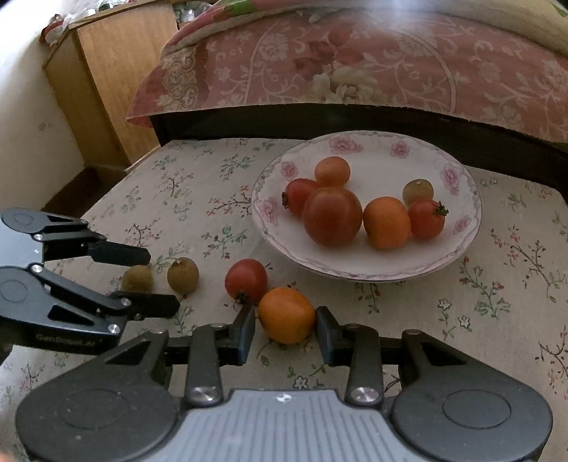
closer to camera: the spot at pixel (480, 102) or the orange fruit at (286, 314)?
the orange fruit at (286, 314)
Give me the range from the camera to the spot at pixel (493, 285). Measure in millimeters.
149 mm
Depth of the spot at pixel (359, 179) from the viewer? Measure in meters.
0.248 m
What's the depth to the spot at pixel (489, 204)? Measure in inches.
8.0 in
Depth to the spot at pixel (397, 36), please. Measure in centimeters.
20.9 cm
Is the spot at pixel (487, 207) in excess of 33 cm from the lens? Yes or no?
no
